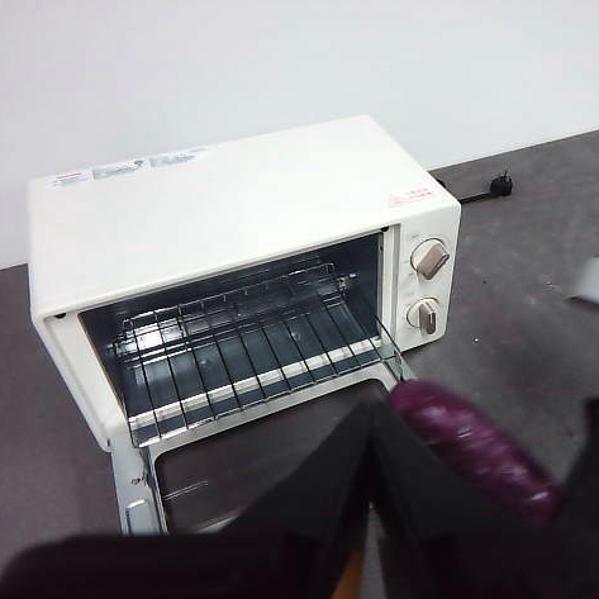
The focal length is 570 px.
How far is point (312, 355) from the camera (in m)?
0.615
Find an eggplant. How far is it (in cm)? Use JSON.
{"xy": [474, 450], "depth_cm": 23.4}
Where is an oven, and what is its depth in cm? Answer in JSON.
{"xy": [208, 201], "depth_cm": 52.0}
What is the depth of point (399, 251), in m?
0.526
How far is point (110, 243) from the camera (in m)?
0.474
